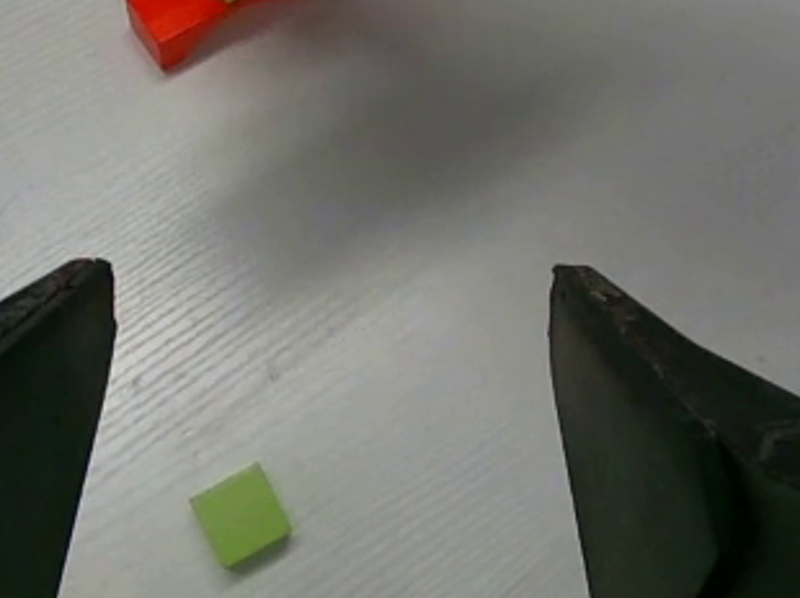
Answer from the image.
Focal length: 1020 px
Width-wise, the green cube at (241, 516) comes in at 3 cm.
